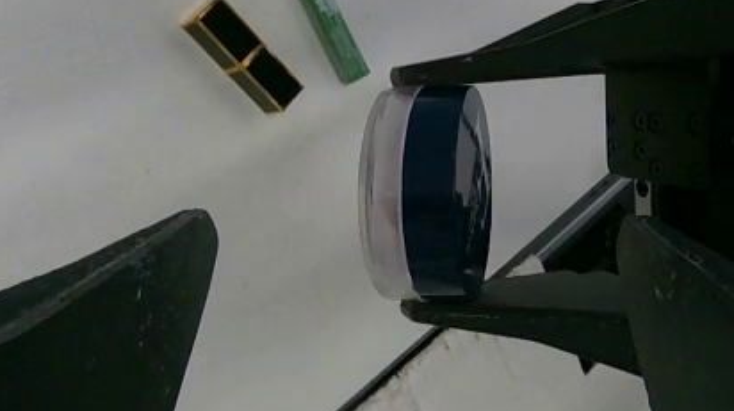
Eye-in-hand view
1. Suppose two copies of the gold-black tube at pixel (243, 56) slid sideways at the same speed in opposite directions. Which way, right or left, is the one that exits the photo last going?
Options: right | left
right
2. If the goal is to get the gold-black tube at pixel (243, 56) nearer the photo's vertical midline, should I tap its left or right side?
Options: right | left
left
